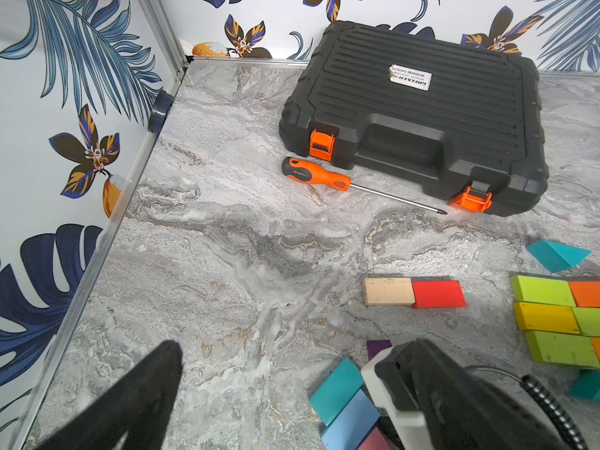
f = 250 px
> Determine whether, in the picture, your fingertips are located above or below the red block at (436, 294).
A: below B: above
A: below
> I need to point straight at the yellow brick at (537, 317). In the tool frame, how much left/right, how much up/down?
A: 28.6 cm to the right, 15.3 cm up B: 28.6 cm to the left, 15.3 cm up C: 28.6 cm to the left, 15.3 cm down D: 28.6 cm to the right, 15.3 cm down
D: 28.6 cm to the right, 15.3 cm down
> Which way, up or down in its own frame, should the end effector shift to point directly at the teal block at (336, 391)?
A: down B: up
A: down
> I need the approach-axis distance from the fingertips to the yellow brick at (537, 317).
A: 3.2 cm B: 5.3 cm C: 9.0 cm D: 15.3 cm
D: 15.3 cm
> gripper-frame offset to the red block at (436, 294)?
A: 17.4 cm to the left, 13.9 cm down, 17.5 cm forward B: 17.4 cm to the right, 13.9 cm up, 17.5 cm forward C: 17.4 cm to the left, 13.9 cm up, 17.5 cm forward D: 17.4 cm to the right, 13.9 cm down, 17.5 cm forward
D: 17.4 cm to the right, 13.9 cm down, 17.5 cm forward
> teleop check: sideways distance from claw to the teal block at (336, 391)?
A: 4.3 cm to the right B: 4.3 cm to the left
A: 4.3 cm to the right
